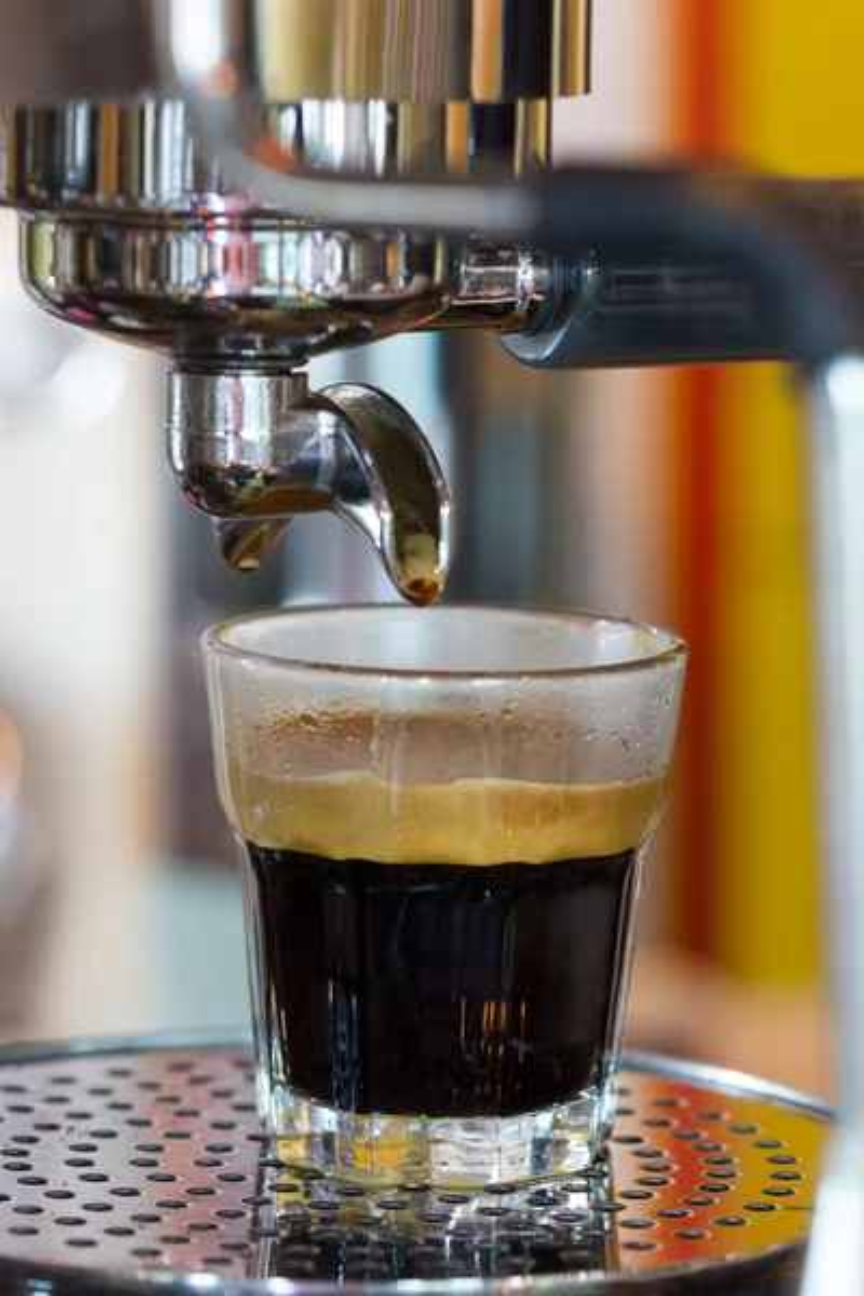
Prompt: Compute the depth of the glass cup base at (435,1143) in camera coordinates. Measure in meters. Tell me briefly.
Response: Depth: 0.505 m.

Prompt: Under 1 m from the camera, the portafilter spout at (309,467)?
Response: Yes

Prompt: Depth to the glass cup rim at (426,677), please. Measure in meters. Tell me briefly.
Response: Approximately 0.494 m.

Prompt: What's the camera's distance to the glass cup at (441,875), in meters? Tell me briefly.
Response: Roughly 0.498 m from the viewpoint.

Prompt: Quick sanity check: the coffee foam at (422,808) more than 1 m out from the camera?
Response: No

